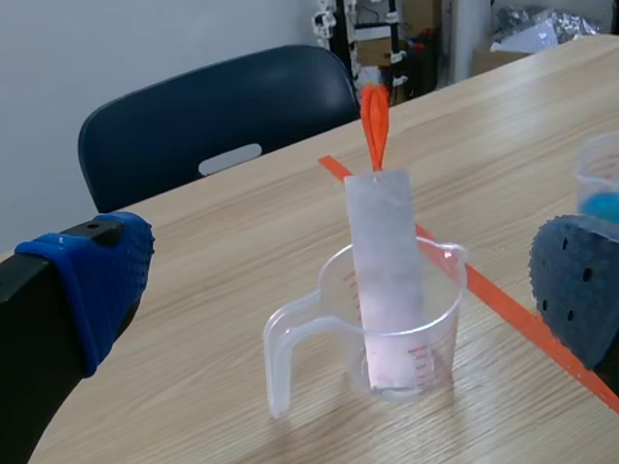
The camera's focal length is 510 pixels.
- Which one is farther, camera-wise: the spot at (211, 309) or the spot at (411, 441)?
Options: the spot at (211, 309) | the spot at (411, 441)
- the spot at (211, 309)
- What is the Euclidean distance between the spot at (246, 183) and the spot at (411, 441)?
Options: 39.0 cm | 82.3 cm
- 39.0 cm
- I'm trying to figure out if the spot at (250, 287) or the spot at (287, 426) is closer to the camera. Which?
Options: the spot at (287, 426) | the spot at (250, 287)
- the spot at (287, 426)
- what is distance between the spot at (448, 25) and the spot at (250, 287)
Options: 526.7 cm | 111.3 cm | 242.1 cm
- 242.1 cm
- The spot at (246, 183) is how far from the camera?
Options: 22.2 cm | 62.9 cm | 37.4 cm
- 62.9 cm
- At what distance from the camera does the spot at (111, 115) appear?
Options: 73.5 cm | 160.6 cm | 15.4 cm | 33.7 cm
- 73.5 cm
